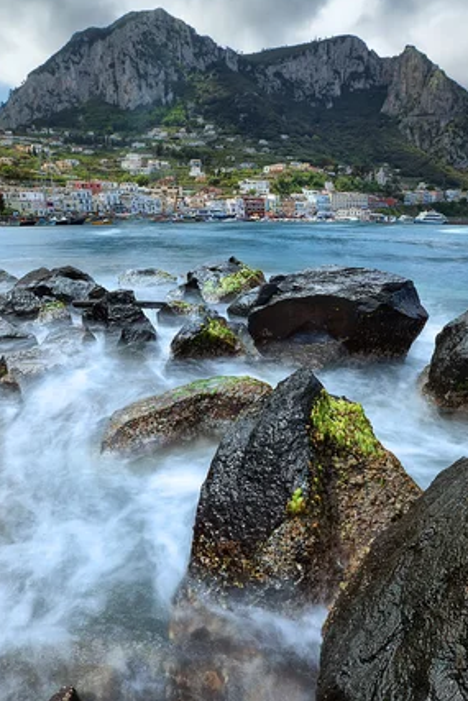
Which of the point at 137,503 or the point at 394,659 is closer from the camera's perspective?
the point at 394,659

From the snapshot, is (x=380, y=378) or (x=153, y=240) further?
(x=153, y=240)

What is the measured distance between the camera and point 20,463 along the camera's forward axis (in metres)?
7.90

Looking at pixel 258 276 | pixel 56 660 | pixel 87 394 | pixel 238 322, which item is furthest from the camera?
pixel 258 276

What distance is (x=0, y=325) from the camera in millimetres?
15196

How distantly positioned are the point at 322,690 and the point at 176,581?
2.36m

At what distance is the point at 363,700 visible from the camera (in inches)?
110

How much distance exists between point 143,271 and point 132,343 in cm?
1456

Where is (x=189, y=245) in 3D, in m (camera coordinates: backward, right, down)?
(-54.09, -4.83, -11.32)

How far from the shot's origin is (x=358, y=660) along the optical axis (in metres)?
3.00

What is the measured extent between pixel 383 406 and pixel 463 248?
51157 millimetres

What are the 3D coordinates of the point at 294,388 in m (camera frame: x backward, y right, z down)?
(-5.60, 0.72, 0.46)

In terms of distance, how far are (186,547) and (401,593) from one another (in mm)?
3291

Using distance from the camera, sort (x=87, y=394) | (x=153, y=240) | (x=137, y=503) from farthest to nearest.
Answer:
(x=153, y=240)
(x=87, y=394)
(x=137, y=503)

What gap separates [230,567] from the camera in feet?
15.4

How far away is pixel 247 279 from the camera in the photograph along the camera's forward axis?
21.3 metres

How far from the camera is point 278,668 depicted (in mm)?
3948

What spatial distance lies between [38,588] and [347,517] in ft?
11.5

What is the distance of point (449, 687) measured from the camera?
2.49 metres

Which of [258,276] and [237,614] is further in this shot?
[258,276]

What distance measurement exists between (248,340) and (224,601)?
9747mm

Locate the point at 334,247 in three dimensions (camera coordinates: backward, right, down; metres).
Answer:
(-55.49, 11.37, -11.52)

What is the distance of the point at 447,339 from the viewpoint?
1025cm
